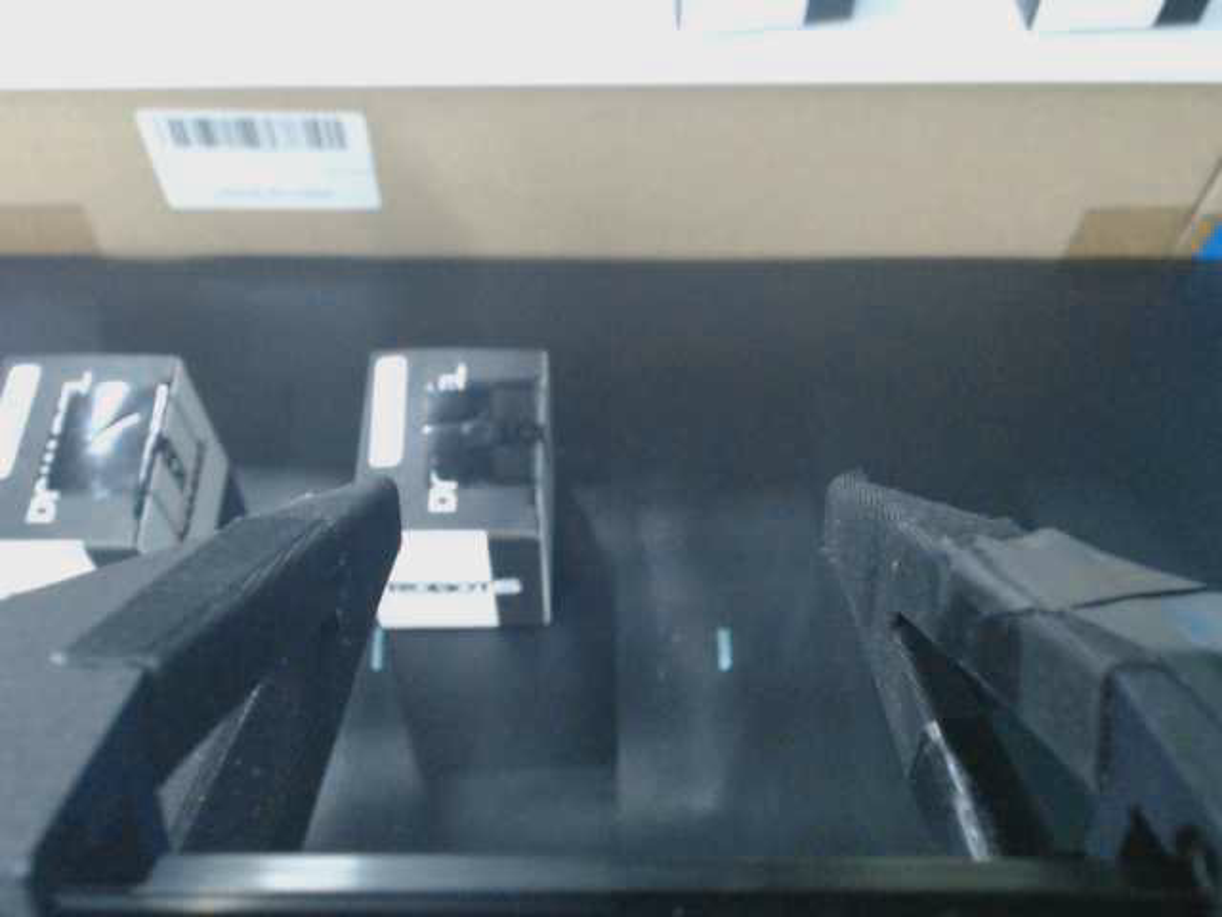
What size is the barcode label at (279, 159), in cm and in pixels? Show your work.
Real size ≈ 6.9 cm
Edge pixels: (151, 159), (371, 159)
Apparent size = 371 - 151 = 220 px
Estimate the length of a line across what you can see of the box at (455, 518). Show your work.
Real size ≈ 7.8 cm
Edge pixels: (452, 349), (458, 626)
Apparent size = √((458 - 452)² + (626 - 349)²) = 277 px
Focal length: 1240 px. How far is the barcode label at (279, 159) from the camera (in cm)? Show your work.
Distance = focal length × real size / apparent size = 1240 × 6.9 / 220 = 38.9 cm
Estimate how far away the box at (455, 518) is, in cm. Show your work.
Distance = focal length × real size / apparent size = 1240 × 7.8 / 277 = 34.9 cm
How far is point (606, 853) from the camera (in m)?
0.323
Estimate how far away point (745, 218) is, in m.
0.418
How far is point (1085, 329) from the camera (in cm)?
42.0
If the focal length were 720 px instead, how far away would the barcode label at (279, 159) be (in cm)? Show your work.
Distance = focal length × real size / apparent size = 720 × 6.9 / 220 = 22.6 cm
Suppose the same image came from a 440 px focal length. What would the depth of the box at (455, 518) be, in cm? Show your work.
Distance = focal length × real size / apparent size = 440 × 7.8 / 277 = 12.4 cm
